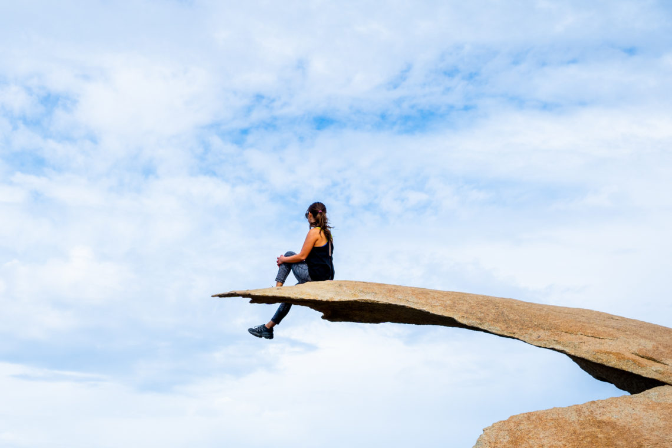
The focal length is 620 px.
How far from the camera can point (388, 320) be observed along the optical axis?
9.55 m

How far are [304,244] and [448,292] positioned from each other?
2360 mm

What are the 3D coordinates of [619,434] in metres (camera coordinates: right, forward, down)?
(3.43, 7.57, 2.55)

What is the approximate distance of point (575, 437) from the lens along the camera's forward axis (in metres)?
7.54

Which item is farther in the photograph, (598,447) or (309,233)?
(309,233)

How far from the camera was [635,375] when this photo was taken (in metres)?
8.88

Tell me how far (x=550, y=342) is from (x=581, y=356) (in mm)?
442

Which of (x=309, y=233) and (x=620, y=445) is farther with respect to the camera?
(x=309, y=233)

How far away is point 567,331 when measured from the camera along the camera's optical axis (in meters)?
8.96

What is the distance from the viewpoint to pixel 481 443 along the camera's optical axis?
7551 millimetres

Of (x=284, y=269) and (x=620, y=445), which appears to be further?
(x=284, y=269)

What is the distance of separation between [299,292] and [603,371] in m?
4.79

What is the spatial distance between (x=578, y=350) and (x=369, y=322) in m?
3.01

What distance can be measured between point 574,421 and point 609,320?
8.13ft

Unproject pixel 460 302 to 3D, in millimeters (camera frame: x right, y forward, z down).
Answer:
(1824, 9141, 1143)

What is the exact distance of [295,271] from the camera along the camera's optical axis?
1006cm

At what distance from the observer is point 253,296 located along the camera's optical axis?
874 centimetres

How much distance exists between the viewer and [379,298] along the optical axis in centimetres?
871

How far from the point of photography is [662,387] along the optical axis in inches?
331

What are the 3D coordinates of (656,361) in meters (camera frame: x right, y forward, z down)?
(4.44, 8.66, 1.90)

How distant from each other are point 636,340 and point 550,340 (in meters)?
1.34
